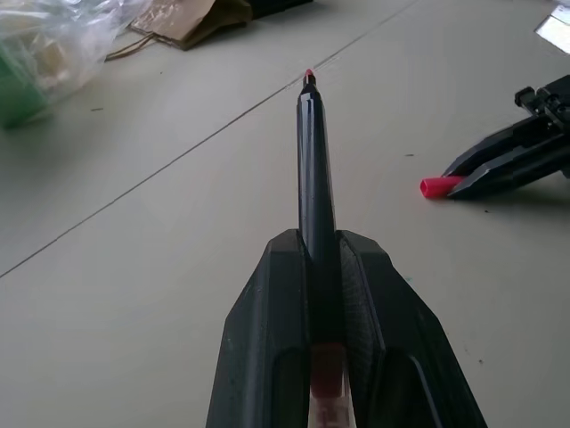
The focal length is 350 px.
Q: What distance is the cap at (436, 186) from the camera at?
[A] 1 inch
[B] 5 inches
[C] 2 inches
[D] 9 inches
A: [D] 9 inches
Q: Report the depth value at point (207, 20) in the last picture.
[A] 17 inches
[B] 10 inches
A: [A] 17 inches
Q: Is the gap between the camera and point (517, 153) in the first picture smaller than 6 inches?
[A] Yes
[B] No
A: [B] No
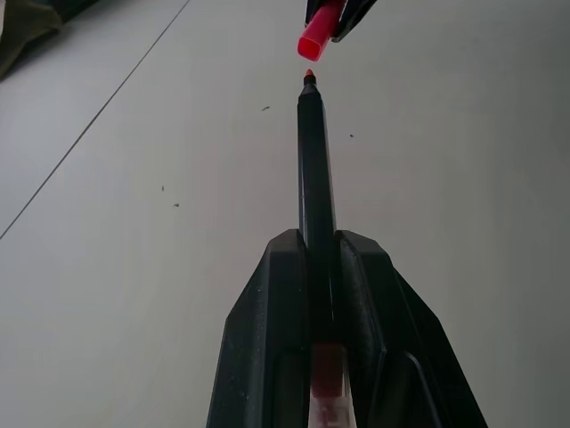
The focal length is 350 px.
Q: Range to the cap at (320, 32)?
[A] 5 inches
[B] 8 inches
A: [A] 5 inches
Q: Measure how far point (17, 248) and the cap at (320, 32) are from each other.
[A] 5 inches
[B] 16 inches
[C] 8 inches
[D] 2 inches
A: [C] 8 inches
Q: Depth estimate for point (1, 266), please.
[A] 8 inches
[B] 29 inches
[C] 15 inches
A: [A] 8 inches
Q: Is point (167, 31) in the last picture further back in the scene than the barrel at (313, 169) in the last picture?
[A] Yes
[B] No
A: [A] Yes
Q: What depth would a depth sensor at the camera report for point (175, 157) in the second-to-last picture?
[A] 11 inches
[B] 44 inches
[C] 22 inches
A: [A] 11 inches
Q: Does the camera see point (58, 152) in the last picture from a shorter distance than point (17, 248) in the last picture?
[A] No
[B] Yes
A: [A] No
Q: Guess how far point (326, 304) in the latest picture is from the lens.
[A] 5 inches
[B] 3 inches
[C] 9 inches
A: [B] 3 inches
